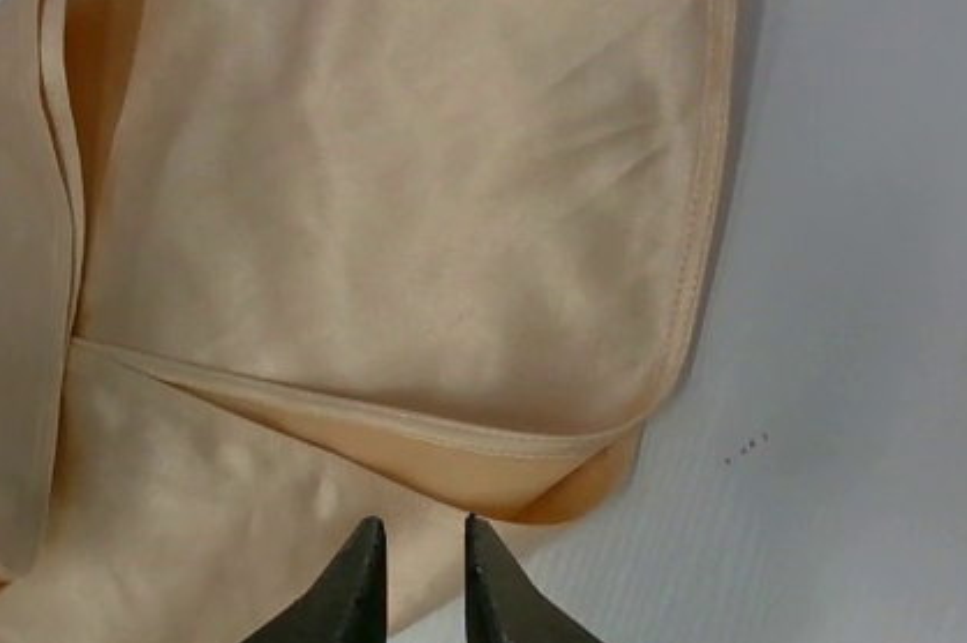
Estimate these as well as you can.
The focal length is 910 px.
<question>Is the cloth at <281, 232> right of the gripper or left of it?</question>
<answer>Left</answer>
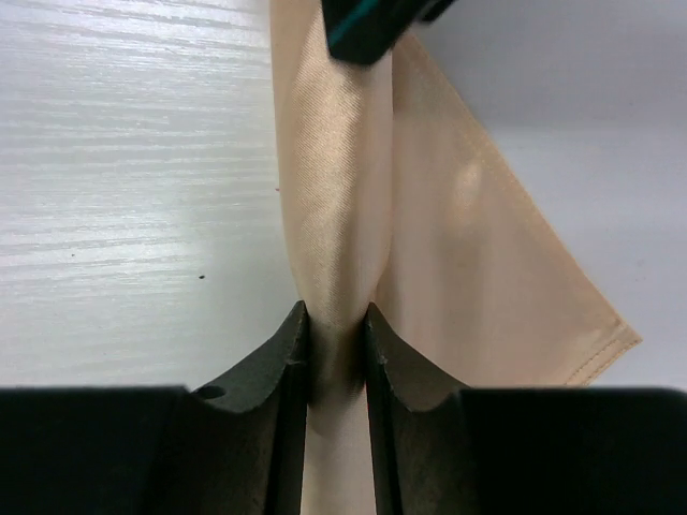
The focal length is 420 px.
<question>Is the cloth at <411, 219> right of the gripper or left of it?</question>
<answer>Right</answer>
